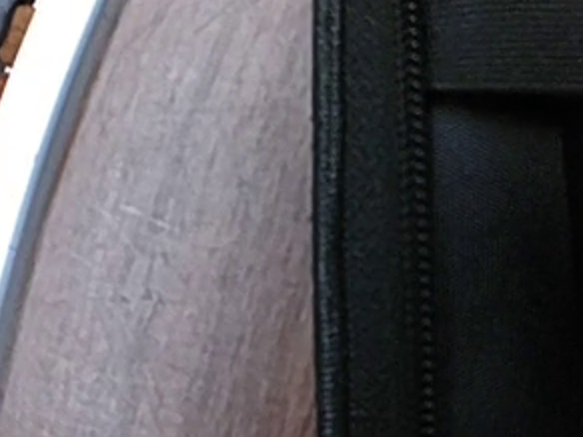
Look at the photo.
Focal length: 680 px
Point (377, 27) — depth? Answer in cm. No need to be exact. It's 9 cm away.
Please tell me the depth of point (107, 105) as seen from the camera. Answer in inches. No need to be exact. The camera is 4 in from point (107, 105).
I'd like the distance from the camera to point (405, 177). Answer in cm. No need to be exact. It's 9 cm away.
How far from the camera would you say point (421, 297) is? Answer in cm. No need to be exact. I'd estimate 9 cm.
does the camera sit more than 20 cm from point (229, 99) nope
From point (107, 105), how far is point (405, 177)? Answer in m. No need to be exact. It comes to 0.04 m.
